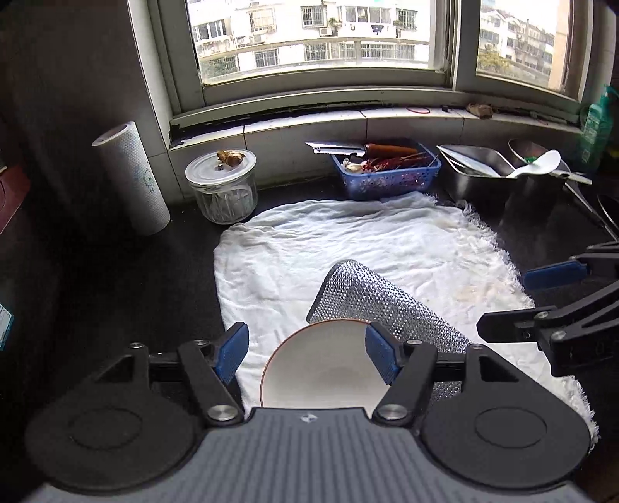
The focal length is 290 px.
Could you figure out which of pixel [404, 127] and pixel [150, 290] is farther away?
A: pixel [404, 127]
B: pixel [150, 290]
A
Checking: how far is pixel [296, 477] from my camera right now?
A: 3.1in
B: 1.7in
B
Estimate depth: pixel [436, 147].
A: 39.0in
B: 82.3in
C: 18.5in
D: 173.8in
C
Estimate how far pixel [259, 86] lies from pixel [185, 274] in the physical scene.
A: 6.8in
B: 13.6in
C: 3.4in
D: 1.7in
B
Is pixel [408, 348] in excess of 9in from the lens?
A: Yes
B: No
B
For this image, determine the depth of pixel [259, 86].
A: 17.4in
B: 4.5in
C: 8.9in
A
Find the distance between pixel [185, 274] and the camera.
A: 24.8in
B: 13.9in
B
